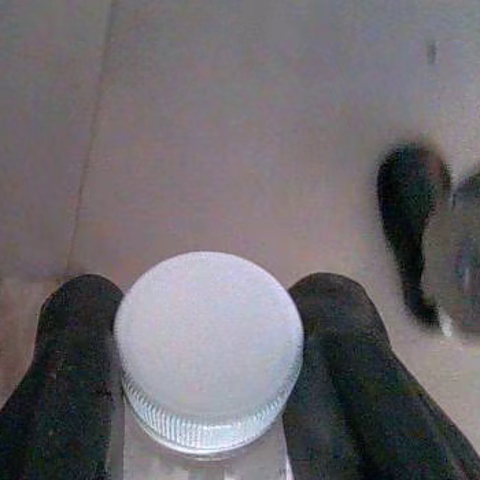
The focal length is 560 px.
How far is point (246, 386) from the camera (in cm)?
7.6
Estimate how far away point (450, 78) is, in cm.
54.6
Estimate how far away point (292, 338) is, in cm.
7.9
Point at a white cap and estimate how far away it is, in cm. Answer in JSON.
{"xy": [207, 324], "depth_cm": 8.1}
